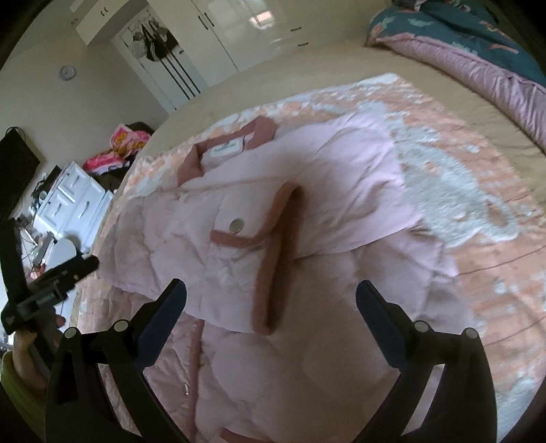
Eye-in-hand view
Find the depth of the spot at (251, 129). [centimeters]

39.2

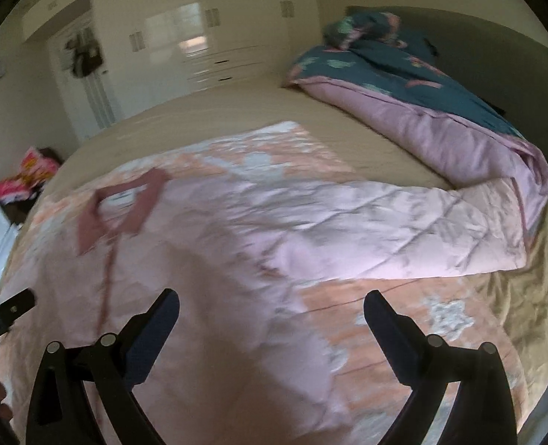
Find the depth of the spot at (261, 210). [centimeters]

29.0

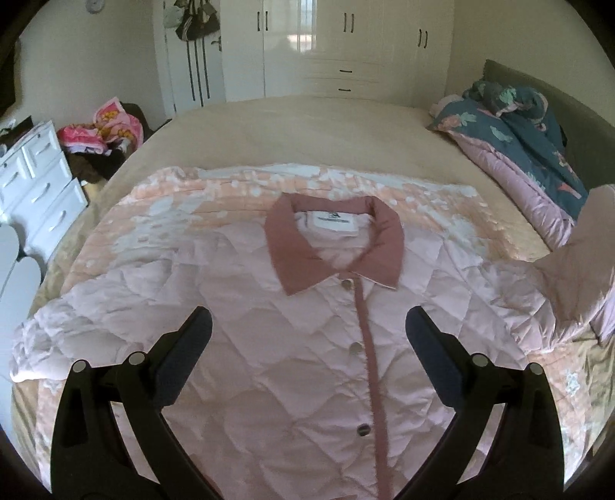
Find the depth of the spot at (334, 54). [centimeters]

165.3

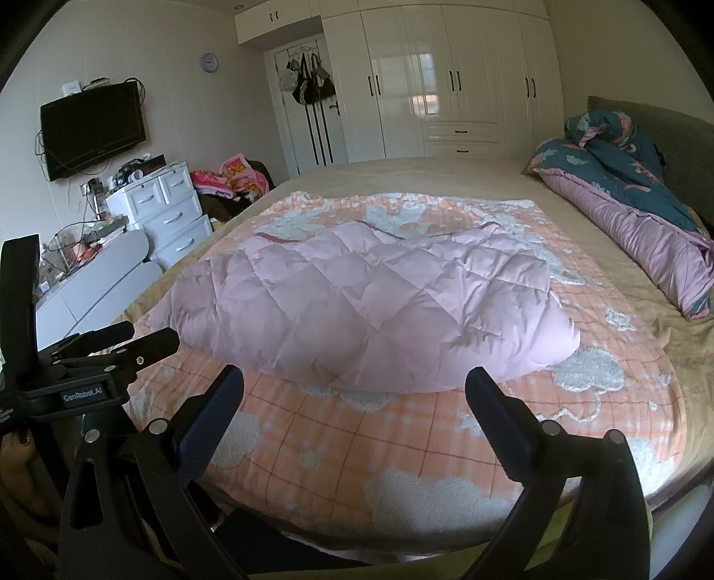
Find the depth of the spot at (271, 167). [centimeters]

290.2

